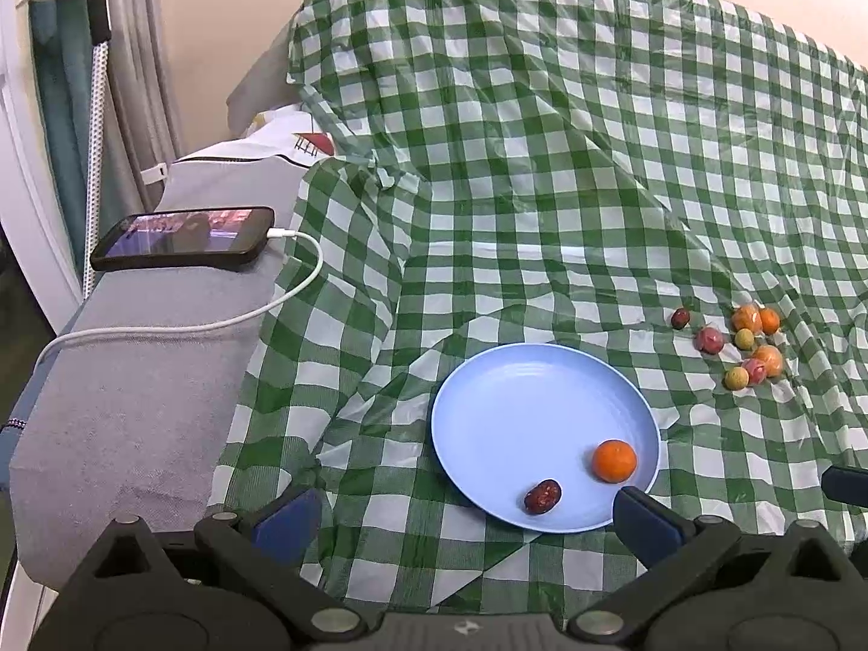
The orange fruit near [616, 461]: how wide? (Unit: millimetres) 36 millimetres
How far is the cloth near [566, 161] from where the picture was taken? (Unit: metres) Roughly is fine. 0.56 metres
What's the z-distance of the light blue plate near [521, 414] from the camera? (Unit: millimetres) 399 millimetres
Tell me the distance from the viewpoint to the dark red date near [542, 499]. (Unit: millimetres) 326 millimetres
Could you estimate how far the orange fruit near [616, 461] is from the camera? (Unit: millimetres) 346 millimetres
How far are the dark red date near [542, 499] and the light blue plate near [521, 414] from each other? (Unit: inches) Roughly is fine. 4 inches
